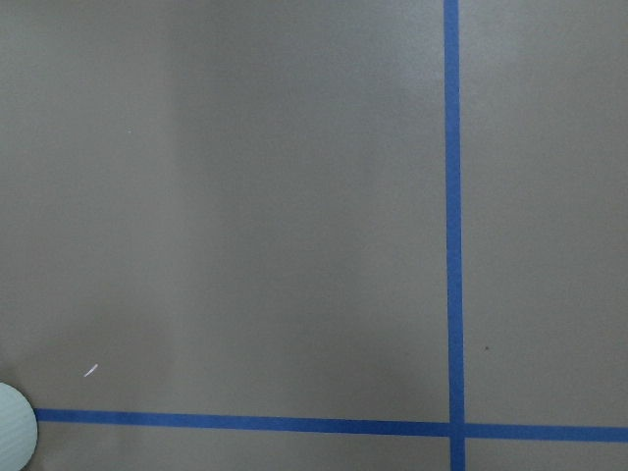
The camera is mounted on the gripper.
Q: How far away does the point at (x=170, y=345) sit from the point where this was shot, in inches? Roughly is fine. Use a full sentence.
A: Relative to the camera, the point at (x=170, y=345) sits at a depth of 14in.
Q: For this image, determine the depth of the point at (x=358, y=152). Use inches. Roughly is fine. Use a full sentence.
A: The point at (x=358, y=152) lies at roughly 13in from the camera.
Q: please estimate depth for the point at (x=374, y=123)
Use inches. Roughly is fine. Use a full sentence.
A: Relative to the camera, the point at (x=374, y=123) sits at a depth of 13in.
Q: Given the point at (x=113, y=94) and the point at (x=603, y=78), return the one farther from the camera. Use a full sentence.
A: Of the point at (x=113, y=94) and the point at (x=603, y=78), the more remote from the camera is the point at (x=113, y=94).
